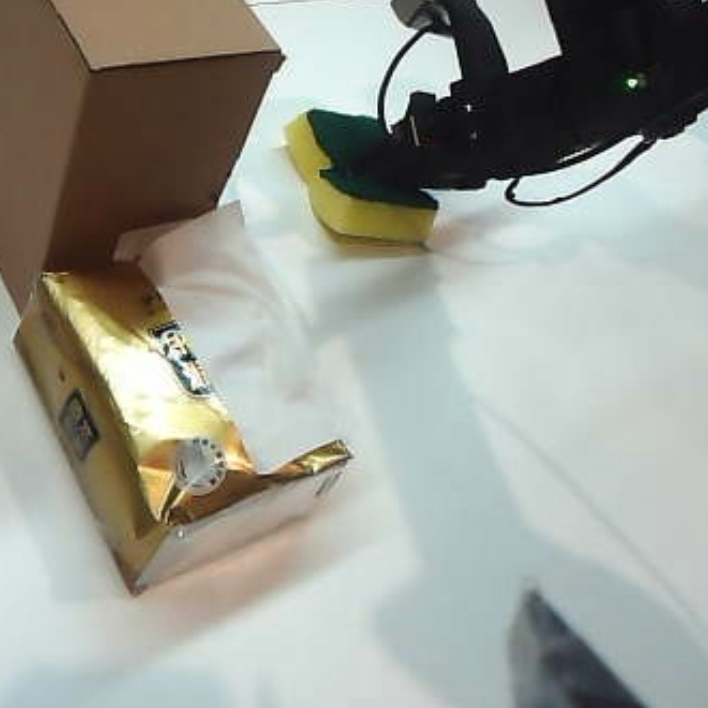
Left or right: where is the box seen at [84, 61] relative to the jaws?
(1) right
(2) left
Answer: 2
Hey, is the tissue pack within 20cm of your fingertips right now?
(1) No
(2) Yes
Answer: 1
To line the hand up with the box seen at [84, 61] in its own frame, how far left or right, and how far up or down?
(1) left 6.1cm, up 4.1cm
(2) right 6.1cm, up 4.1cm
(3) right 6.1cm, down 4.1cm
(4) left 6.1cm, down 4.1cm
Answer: 4
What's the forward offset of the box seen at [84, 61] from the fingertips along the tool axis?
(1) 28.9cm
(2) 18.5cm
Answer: 1
